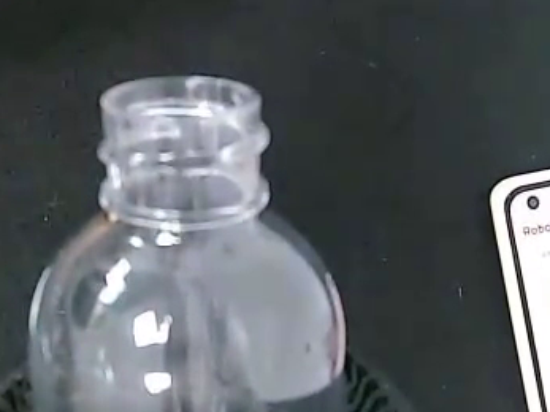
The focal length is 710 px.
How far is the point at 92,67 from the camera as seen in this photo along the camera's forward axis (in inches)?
9.09

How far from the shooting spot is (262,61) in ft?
0.815

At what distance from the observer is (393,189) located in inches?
10.02

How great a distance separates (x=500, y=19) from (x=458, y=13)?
0.054 feet

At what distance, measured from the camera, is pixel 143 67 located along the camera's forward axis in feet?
0.776

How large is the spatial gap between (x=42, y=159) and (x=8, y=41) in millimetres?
38

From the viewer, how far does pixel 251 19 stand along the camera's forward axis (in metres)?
0.249

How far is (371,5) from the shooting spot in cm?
26.3

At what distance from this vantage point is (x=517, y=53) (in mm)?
276

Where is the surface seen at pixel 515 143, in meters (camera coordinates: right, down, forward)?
(0.089, -0.023, 0.271)

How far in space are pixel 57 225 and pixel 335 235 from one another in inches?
3.60

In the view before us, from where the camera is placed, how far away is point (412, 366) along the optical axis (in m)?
0.247

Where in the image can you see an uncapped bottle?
(184, 178)

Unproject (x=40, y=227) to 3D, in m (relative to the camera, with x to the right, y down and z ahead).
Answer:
(-0.072, 0.007, 0.217)

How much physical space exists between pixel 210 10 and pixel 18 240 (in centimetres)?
9.9
